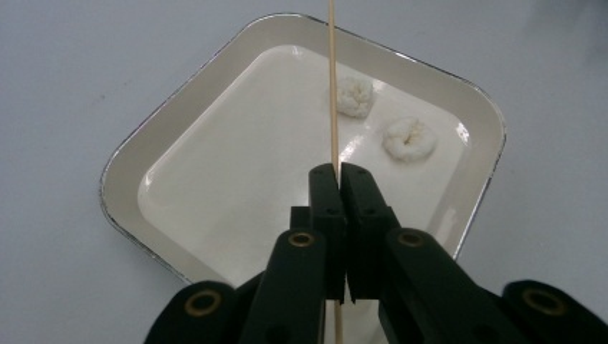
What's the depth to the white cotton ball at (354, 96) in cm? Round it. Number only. 16
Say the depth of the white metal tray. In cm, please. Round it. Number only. 15
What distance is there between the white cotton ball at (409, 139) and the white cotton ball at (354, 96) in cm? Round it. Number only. 4
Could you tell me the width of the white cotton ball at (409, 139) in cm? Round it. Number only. 2
